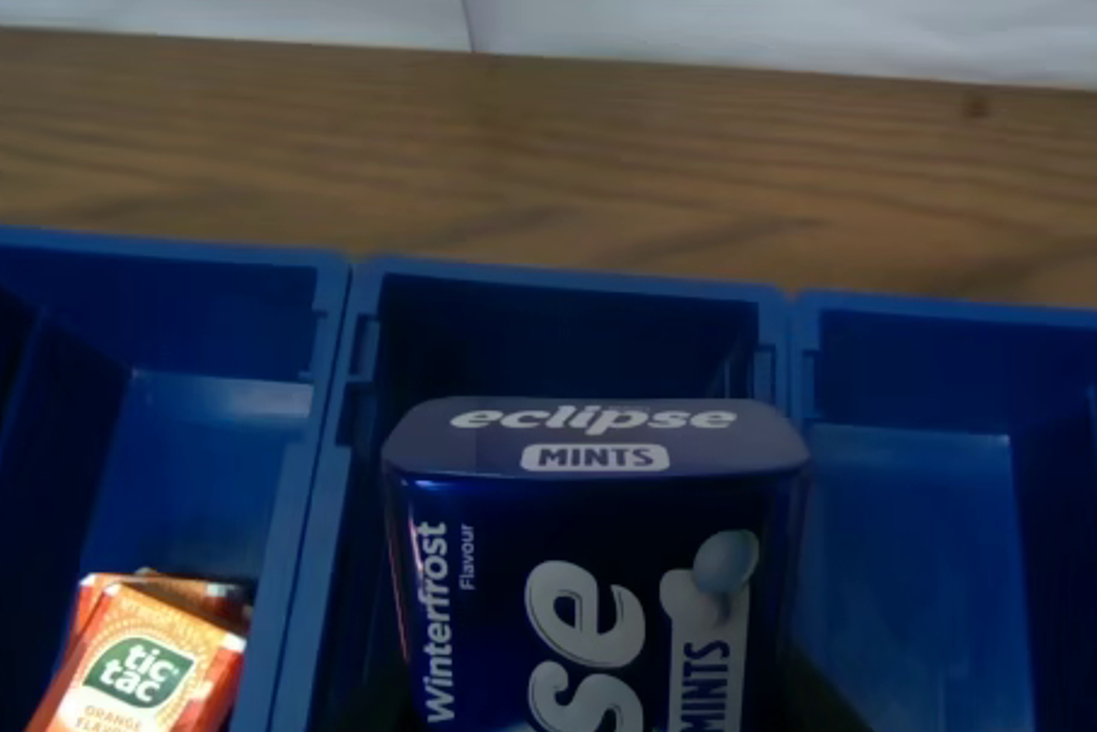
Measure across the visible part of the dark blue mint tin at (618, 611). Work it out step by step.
Physical span ~ 3.2 cm
Endpoints: (402, 611), (781, 611)
Span in pixels = 781 - 402 = 379 px
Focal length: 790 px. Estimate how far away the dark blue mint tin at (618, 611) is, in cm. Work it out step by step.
Distance = focal length * physical span / span in pixels = 790 * 3.2 / 379 = 6.7 cm
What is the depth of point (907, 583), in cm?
23.6
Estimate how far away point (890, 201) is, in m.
0.284
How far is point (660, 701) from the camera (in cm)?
6.8
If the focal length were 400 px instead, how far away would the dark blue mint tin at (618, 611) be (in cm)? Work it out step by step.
Distance = focal length * physical span / span in pixels = 400 * 3.2 / 379 = 3.4 cm
